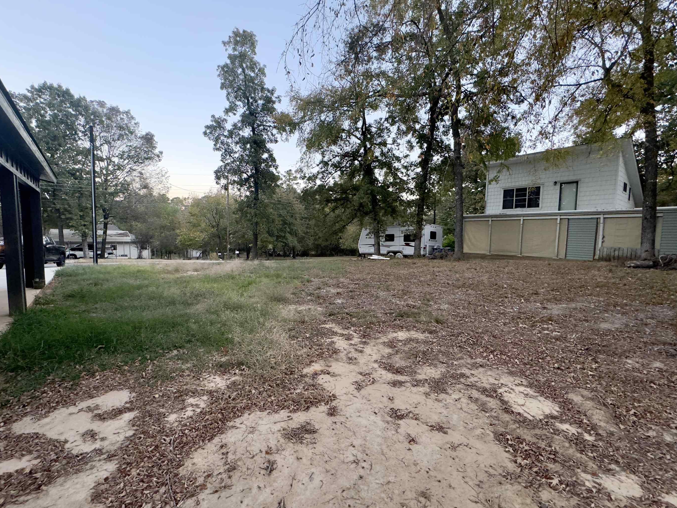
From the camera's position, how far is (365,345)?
4043 mm

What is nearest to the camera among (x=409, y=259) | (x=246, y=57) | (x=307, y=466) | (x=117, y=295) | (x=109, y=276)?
(x=307, y=466)

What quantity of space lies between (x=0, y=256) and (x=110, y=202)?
58.1 ft

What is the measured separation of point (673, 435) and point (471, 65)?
426 cm

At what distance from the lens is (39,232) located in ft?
24.8

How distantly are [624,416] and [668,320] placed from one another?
3.23m

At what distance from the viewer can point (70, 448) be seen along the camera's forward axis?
78.4 inches

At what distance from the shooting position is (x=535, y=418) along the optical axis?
2490 mm

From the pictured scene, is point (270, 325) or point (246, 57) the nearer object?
point (270, 325)

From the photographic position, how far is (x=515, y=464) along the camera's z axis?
197 centimetres

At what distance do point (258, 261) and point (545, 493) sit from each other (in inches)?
651

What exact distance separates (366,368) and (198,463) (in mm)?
1872

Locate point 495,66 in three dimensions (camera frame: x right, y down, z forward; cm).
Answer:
(198, -239, 420)

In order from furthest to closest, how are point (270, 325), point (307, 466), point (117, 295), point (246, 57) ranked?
point (246, 57), point (117, 295), point (270, 325), point (307, 466)

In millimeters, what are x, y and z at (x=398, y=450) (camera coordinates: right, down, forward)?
(381, 1277, 2071)

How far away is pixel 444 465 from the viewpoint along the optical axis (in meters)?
1.94

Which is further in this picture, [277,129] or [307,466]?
[277,129]

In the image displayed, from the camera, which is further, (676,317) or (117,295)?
(117,295)

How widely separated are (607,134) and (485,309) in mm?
7194

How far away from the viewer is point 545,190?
1608cm

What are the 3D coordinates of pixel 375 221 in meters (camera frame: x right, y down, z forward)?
(2.10, -1.91, 18.98)

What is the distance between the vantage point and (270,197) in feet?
74.7

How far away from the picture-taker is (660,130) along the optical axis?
14.5 m
